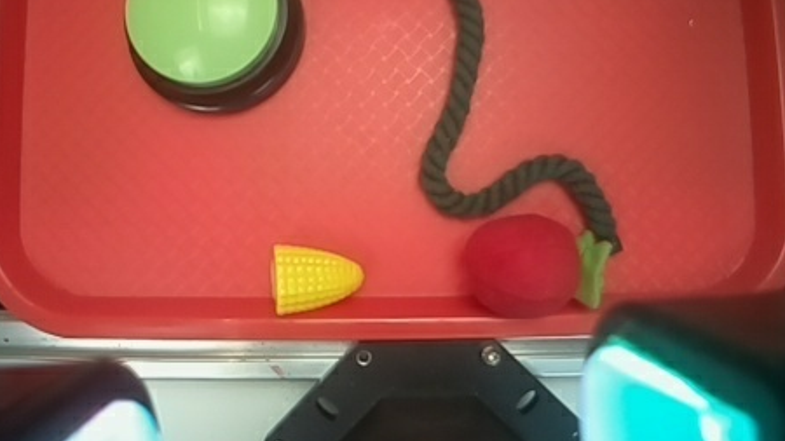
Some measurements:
Q1. What's the grasp width for the fuzzy red ball? Reply in plain English.
A1. Around 0.051 m across.

Q2. closer one? the fuzzy red ball / the tray
Reply in plain English.
A2. Going with the fuzzy red ball.

